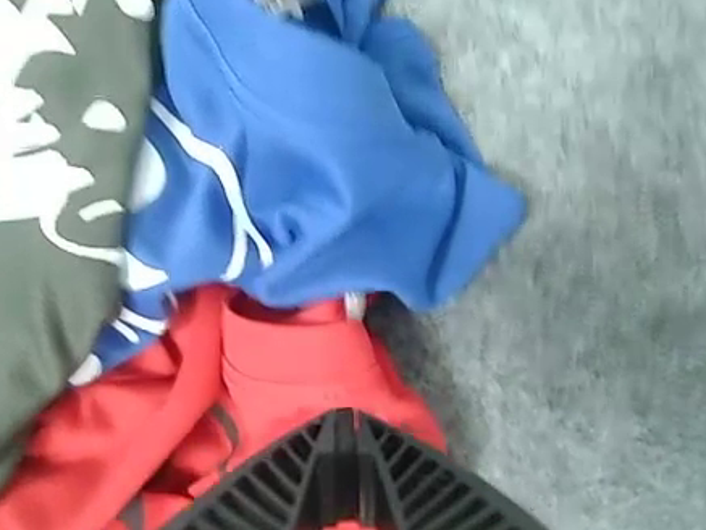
Q: Tell me the distance from the camera to point (314, 409).
[A] 19 cm
[B] 29 cm
A: [A] 19 cm
Q: Which of point (427, 117) and point (252, 28) is at the greater distance from the camera?
[A] point (252, 28)
[B] point (427, 117)
A: [B] point (427, 117)
Q: How far is point (315, 86) from where the picture was taken?
[A] 19 cm
[B] 10 cm
A: [A] 19 cm
Q: How far into the scene is point (244, 99), counting from the camera?
[A] 20 cm
[B] 39 cm
A: [A] 20 cm
